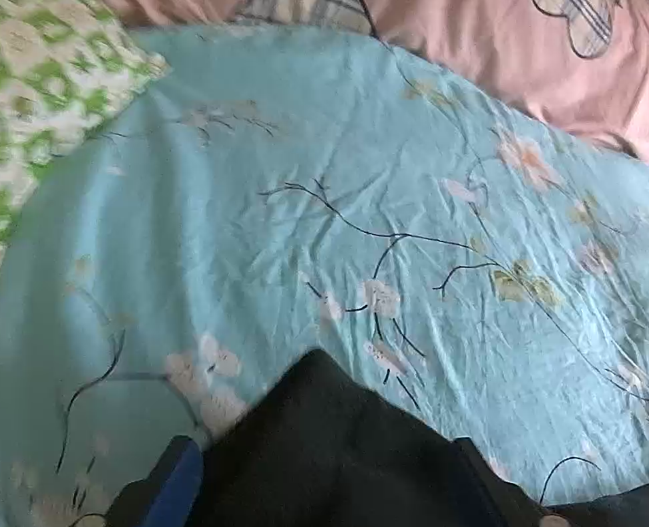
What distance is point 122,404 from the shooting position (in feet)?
0.581

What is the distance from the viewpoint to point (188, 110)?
14.11 inches

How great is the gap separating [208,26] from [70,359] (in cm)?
39.9

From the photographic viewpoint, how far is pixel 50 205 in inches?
9.83

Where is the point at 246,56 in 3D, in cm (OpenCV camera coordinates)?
(-8.3, -23.1, 40.5)

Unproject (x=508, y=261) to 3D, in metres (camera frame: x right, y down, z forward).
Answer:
(0.159, -0.006, 0.330)

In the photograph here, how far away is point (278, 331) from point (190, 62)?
1.080 feet

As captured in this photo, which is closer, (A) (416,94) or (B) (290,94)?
(B) (290,94)

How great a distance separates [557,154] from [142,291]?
0.546 m

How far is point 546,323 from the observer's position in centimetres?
29.4

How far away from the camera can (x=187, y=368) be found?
0.201 m

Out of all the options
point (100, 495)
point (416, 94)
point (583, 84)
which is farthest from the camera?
point (583, 84)

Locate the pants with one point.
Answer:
[325, 486]

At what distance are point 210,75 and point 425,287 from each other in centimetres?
30.9

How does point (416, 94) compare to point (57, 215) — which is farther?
point (416, 94)

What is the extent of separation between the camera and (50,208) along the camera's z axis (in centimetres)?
24.7

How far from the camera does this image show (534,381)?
25.4 cm

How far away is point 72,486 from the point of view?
14.2 centimetres
